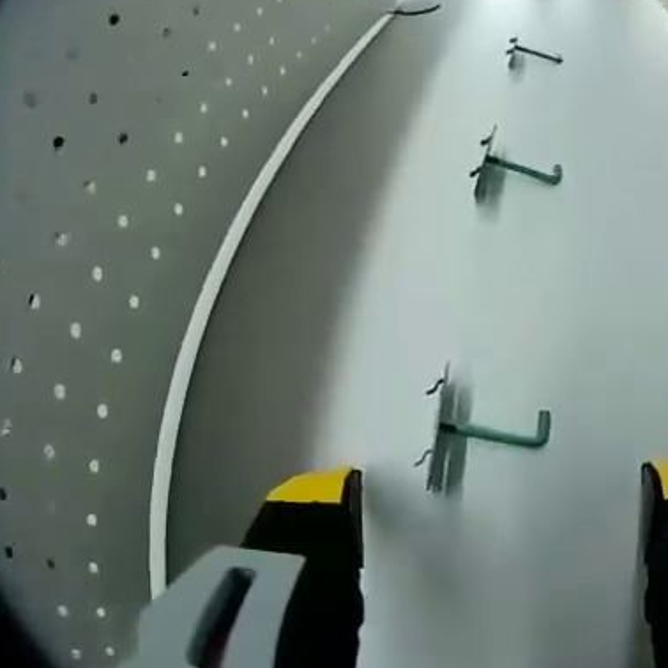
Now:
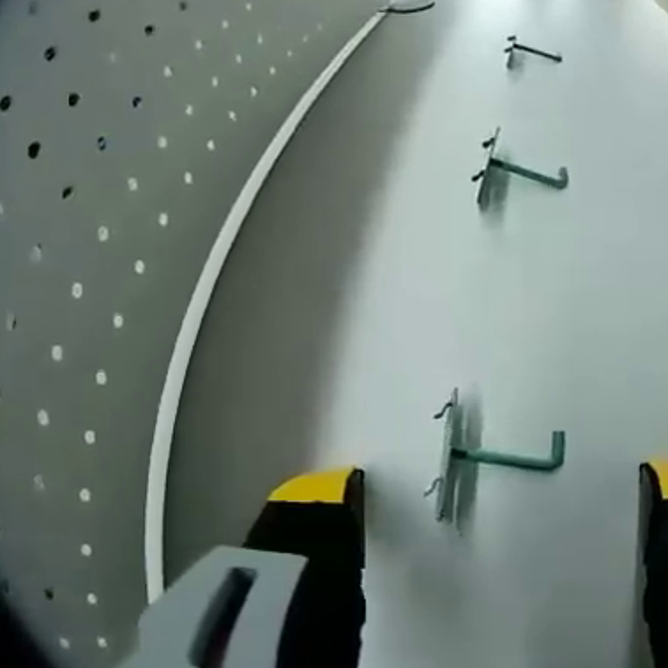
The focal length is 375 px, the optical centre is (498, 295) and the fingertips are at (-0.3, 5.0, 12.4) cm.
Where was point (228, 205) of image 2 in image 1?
[239, 201]
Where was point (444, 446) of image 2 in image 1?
[435, 419]
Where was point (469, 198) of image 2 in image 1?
[466, 193]
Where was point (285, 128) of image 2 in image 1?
[293, 128]
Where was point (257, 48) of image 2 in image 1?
[268, 49]
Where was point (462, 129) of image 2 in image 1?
[463, 127]
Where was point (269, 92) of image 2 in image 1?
[280, 92]
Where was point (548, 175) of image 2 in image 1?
[543, 172]
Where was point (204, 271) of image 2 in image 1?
[215, 261]
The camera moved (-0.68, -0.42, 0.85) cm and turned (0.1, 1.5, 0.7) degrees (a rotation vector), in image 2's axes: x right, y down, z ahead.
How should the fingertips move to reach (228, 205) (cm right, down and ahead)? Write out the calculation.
Match in image 1: (239, 201)
Lens distortion: too large to triangulate
Depth: about 16.7 cm
Right of the camera: about -15.2 cm
Down from the camera: about -5.0 cm
Offset = (right, down, depth) - fingertips = (-15.2, -5.0, 16.7) - (-0.3, 5.0, 12.4) = (-14.9, -10.0, 4.3) cm
If I closed now, would that point be between the fingertips? no
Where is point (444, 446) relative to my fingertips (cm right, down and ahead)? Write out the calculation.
Match in image 1: (435, 419)
Lens distortion: too large to triangulate
Depth: about 11.7 cm
Right of the camera: about -1.8 cm
Down from the camera: about 5.1 cm
Offset = (right, down, depth) - fingertips = (-1.8, 5.1, 11.7) - (-0.3, 5.0, 12.4) = (-1.5, 0.1, -0.7) cm
If I closed now, would that point be between the fingertips? yes
